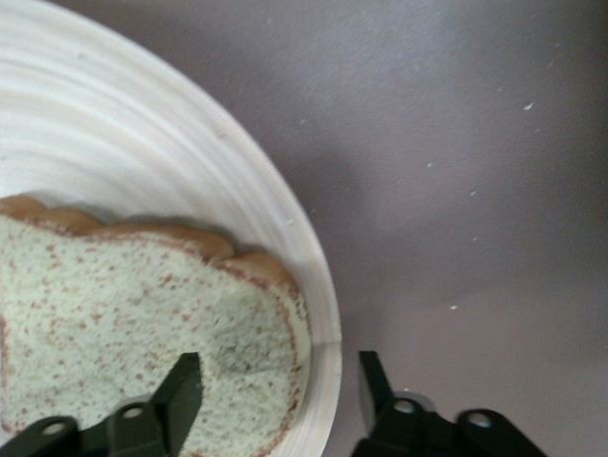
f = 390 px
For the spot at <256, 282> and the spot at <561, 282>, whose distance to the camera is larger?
the spot at <561, 282>
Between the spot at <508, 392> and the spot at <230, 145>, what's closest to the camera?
the spot at <230, 145>
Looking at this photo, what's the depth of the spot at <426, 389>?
about 8.7 inches
